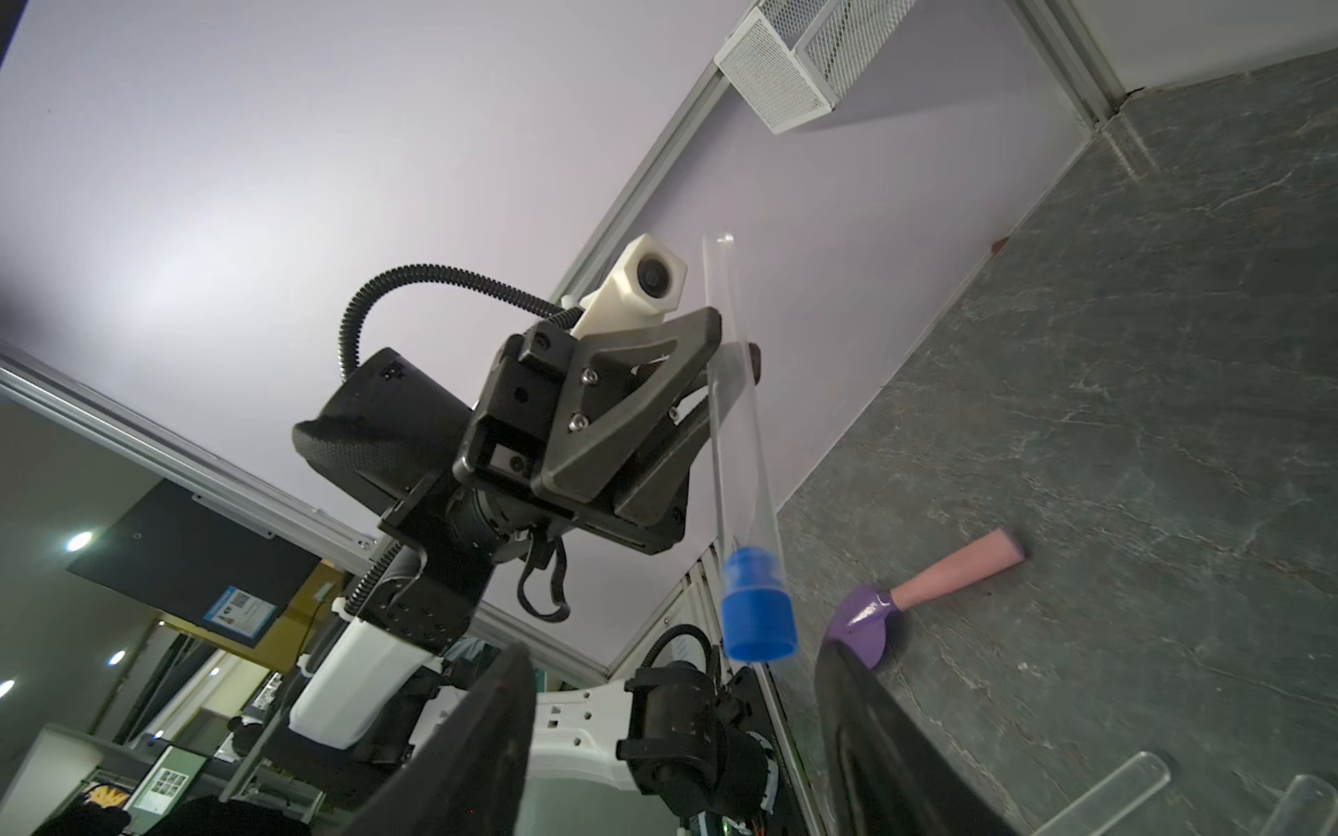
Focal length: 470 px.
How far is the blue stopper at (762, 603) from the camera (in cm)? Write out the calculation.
Real size ≈ 1.5 cm
Endpoints: (721, 608), (791, 600)
Size in pixels = sqrt((791 - 721)^2 + (608 - 600)^2) = 70 px
Depth = focal length * real size / size in pixels = 470 * 1.5 / 70 = 10.1 cm
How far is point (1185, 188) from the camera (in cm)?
41.5
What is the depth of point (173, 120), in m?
0.476
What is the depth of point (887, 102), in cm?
53.8
